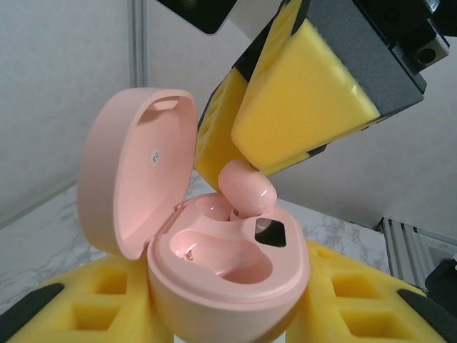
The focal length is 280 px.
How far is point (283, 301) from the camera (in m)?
0.064
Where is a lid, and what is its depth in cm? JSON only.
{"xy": [118, 157], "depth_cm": 6.3}
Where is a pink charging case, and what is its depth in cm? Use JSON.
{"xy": [208, 304], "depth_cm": 6.1}
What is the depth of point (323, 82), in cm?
7.6
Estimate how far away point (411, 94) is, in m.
0.090
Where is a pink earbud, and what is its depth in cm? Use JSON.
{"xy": [246, 189], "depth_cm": 8.9}
